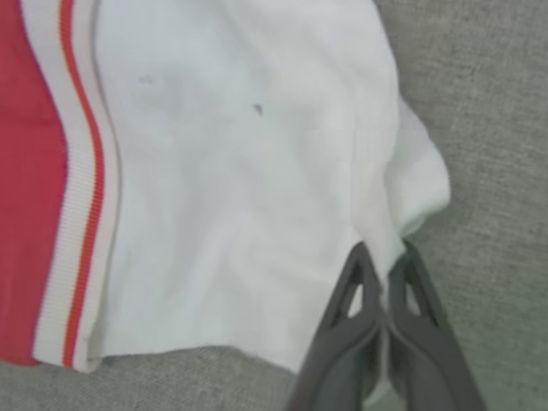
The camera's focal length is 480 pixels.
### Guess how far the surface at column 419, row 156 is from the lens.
It's about 11.9 cm away.

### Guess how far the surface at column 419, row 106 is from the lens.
It's about 12.6 cm away.

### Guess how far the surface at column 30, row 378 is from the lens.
It's about 15.5 cm away.

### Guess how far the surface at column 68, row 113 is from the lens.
It's about 15.3 cm away.

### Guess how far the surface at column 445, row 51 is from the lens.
It's about 12.6 cm away.

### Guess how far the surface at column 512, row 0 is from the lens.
It's about 12.3 cm away.

